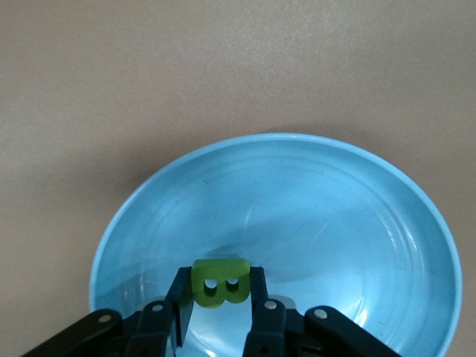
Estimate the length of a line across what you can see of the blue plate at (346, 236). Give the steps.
Real size ~ 17.2 cm
Opposite edges: (118, 211), (458, 260)
Apparent size = sqrt((458 - 118)**2 + (260 - 211)**2) = 344 px
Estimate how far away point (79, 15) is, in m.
0.14
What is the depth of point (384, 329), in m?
0.17
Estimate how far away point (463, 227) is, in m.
0.17
